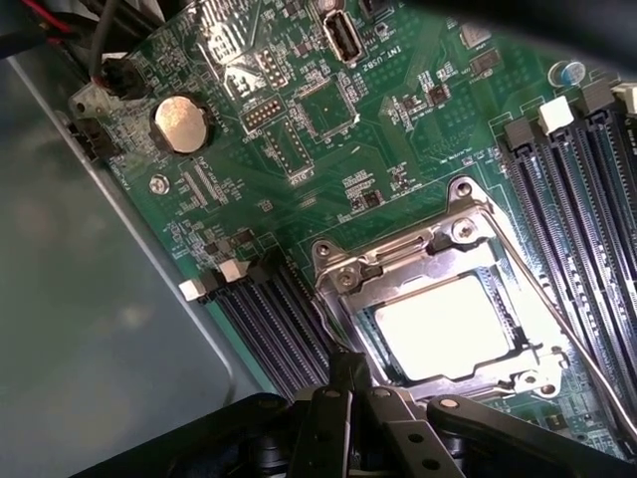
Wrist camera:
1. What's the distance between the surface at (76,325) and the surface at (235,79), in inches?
3.8 in
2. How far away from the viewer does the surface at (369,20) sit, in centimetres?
12.1 cm
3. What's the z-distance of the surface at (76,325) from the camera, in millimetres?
123 mm
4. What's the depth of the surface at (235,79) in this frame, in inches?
5.4 in
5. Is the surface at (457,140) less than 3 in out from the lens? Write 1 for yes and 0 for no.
0
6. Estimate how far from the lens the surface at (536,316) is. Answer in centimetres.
14.8 cm
